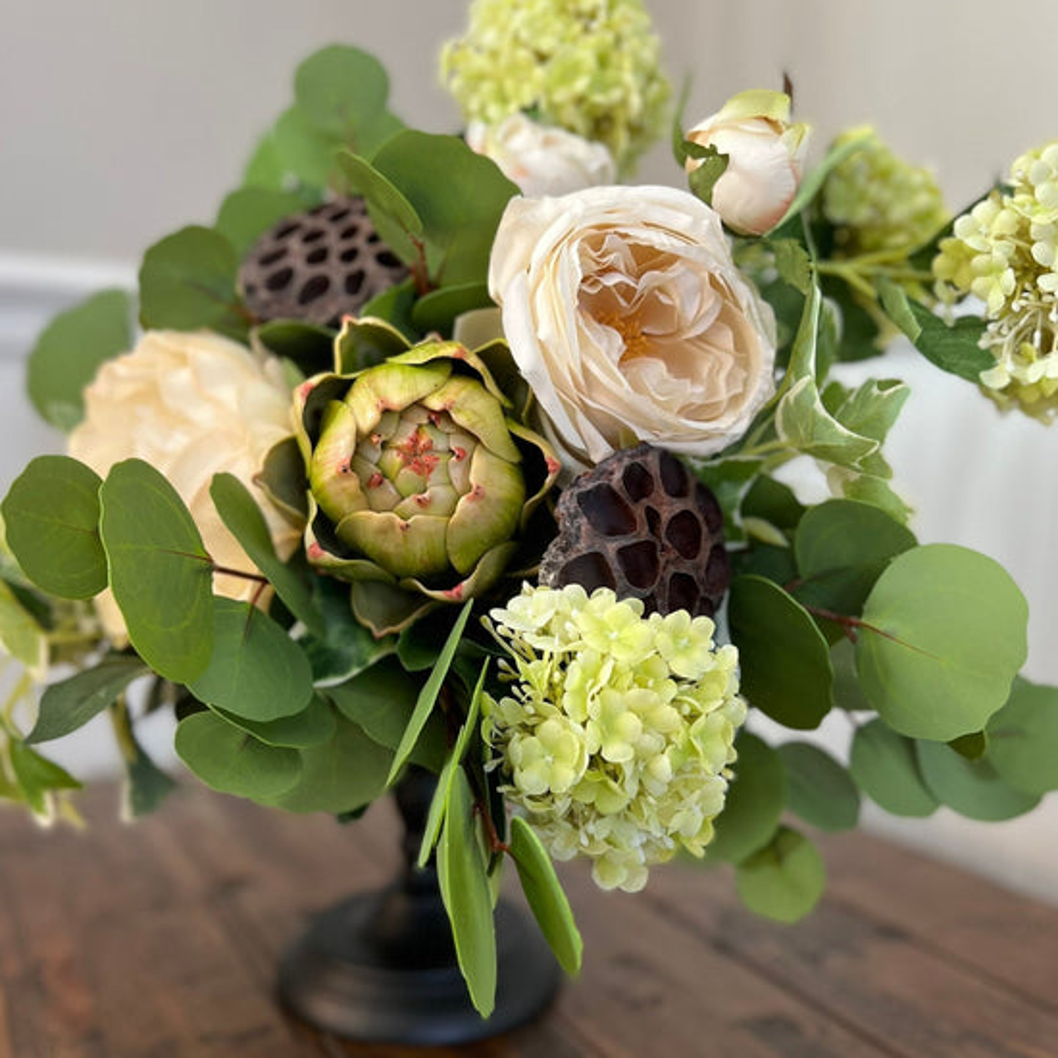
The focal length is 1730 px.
The span of the green artichoke at x=416, y=476 from edge to edge is 3.6 inches.
End to end, the green leaf at x=468, y=897 spans about 3.3 inches.
The real width of the hydrangea floret at x=614, y=728 is roughly 3.8 inches.
For the green leaf at x=468, y=897, the width is 0.6 inches.
The brown lotus pod at x=641, y=535 has a width of 2.6 inches.
Depth comparison of the cream peony at x=189, y=435 and the brown lotus pod at x=641, y=535: the farther is the cream peony.
